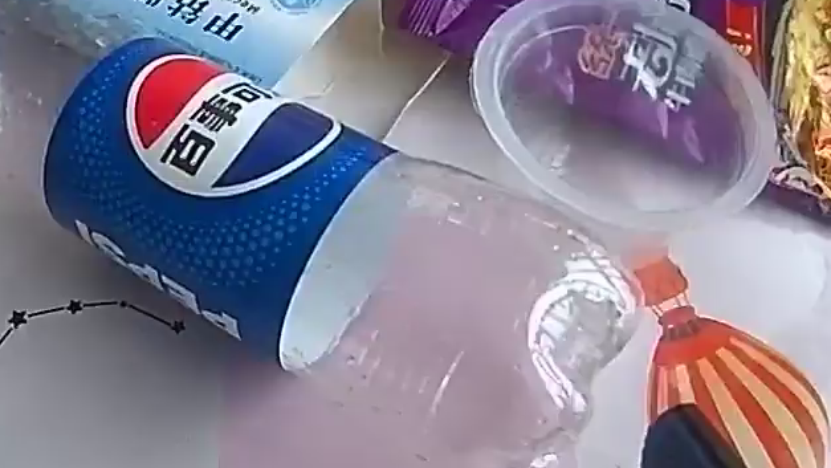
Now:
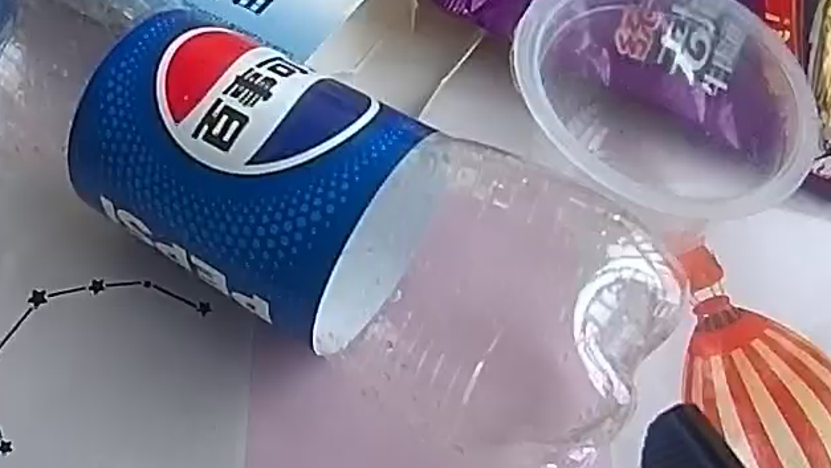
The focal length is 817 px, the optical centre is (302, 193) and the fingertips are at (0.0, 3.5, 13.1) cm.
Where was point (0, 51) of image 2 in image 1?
out of view
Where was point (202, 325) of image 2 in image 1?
[176, 343]
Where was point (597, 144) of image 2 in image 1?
[558, 161]
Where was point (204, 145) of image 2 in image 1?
[172, 169]
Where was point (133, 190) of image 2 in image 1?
[105, 213]
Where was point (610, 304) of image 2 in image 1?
[563, 318]
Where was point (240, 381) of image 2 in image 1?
[214, 396]
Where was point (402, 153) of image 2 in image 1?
[361, 173]
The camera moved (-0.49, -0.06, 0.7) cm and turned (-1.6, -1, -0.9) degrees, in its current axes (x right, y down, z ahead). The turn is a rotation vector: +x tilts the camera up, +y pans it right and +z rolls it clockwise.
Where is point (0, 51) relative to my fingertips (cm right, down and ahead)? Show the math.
Same point in image 1: out of view, so can't triangulate
Depth ≈ 25.7 cm
Right of the camera ≈ -10.1 cm
Down from the camera ≈ -4.8 cm
From the fingertips = (right, down, depth) - fingertips = (-10.1, -4.8, 25.7) - (0.0, 3.5, 13.1) = (-10.1, -8.3, 12.6) cm
Between the fingers? no
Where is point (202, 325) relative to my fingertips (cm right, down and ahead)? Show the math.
Same point in image 1: (176, 343)
Lens distortion: too large to triangulate
Depth ≈ 21.3 cm
Right of the camera = (x - centre x) × depth / focal length = (202 - 302) × 21.3 / 817 = -2.6 cm
Down from the camera = (y - centre y) × depth / focal length = (325 - 193) × 21.3 / 817 = 3.4 cm
From the fingertips = (right, down, depth) - fingertips = (-2.6, 3.4, 21.3) - (0.0, 3.5, 13.1) = (-2.6, -0.1, 8.2) cm
Between the fingers? no
